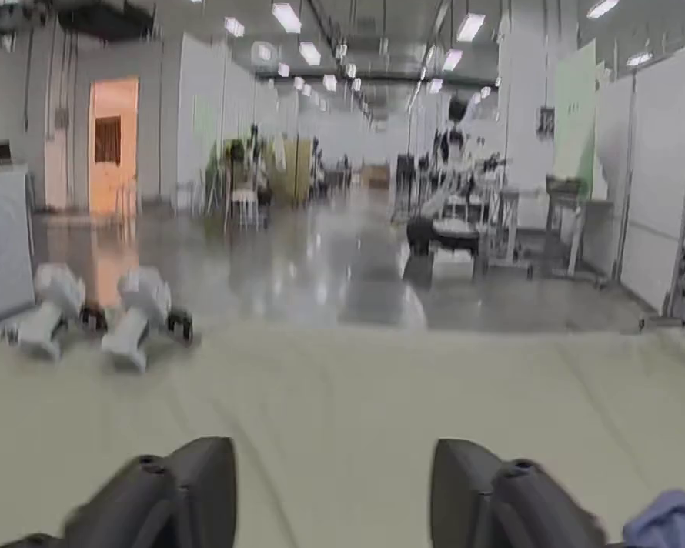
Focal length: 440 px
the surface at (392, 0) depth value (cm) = 674
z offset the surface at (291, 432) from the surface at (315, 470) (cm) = 9
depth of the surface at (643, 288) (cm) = 278
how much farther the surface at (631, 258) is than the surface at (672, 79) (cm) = 82
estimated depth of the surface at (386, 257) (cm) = 429
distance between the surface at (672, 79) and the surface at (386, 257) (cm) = 297
